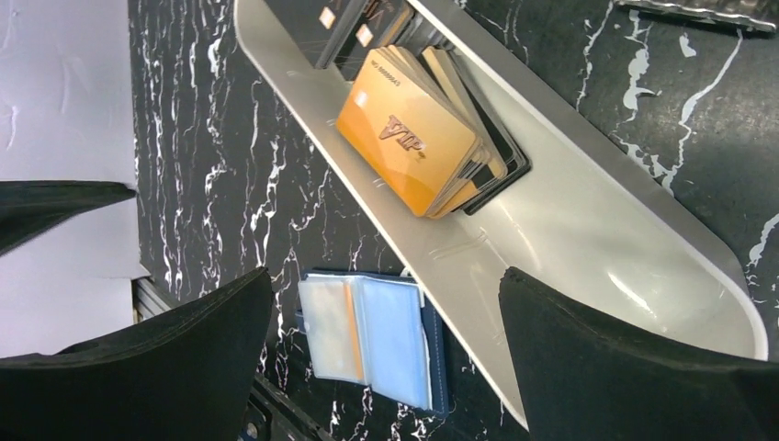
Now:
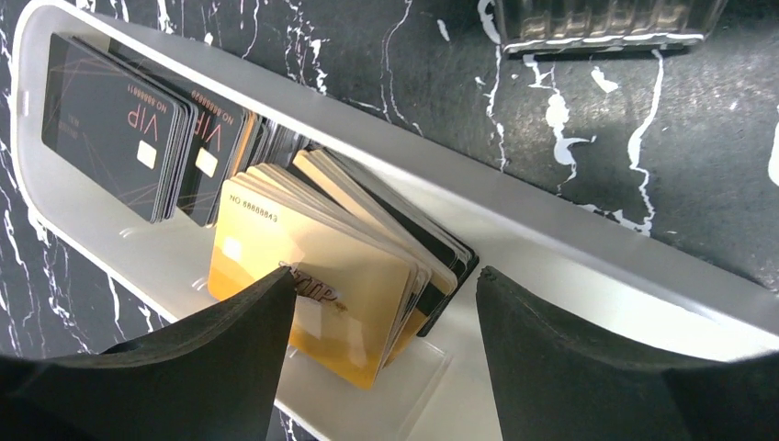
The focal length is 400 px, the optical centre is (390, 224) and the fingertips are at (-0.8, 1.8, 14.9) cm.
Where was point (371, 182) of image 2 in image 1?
[471, 84]
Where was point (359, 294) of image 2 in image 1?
[436, 149]
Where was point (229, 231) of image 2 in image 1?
[363, 86]
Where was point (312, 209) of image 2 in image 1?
[425, 84]
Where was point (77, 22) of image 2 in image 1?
out of view
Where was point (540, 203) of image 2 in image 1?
[592, 136]
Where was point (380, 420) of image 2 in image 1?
[421, 241]
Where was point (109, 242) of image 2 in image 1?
[279, 75]
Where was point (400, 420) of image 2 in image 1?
[433, 247]
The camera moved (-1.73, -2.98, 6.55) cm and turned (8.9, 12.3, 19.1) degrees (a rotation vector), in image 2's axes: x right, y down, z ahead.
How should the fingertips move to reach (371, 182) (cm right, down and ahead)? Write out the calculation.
In image 1: (471, 84)
Lens distortion: small
Corrected for the turn = (471, 84) rotated by (-8.9, -12.3, -19.1) degrees = (346, 147)
Disparity in y = 147 - 182 = -35 px
Pixels from centre = 147 - 224 = -77 px
Depth = (focal length * move down - pixels from centre * move ahead) / disparity = (400 * (-2.98) - (-77) * 6.55) / (-35) = (-1192 - (-504.35)) / (-35) = -687.65 / (-35) = 19.6 cm
Right of the camera = (x - centre x) * depth / focal length = (371 - 390) * 19.6 / 400 = -0.9 cm
Down from the camera = (y - centre y) * depth / focal length = (182 - 224) * 19.6 / 400 = -2.1 cm
Offset = (right, down, depth) - fingertips = (-0.9, -2.1, 19.6) - (-0.8, 1.8, 14.9) = (-0.1, -3.9, 4.7) cm
If I closed now, would that point be between the fingertips? no
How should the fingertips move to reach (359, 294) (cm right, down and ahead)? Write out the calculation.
In image 1: (436, 149)
Lens distortion: small
Corrected for the turn = (436, 149) rotated by (-8.9, -12.3, -19.1) degrees = (335, 214)
Disparity in y = 214 - 294 = -80 px
Pixels from centre = 214 - 224 = -10 px
Depth = (focal length * move down - pixels from centre * move ahead) / disparity = (400 * (-2.98) - (-10) * 6.55) / (-80) = (-1192 - (-65.5)) / (-80) = -1126.5 / (-80) = 14.1 cm
Right of the camera = (x - centre x) * depth / focal length = (359 - 390) * 14.1 / 400 = -1.1 cm
Down from the camera = (y - centre y) * depth / focal length = (294 - 224) * 14.1 / 400 = 2.5 cm
Offset = (right, down, depth) - fingertips = (-1.1, 2.5, 14.1) - (-0.8, 1.8, 14.9) = (-0.3, 0.7, -0.8) cm
If I closed now, would that point be between the fingertips? yes
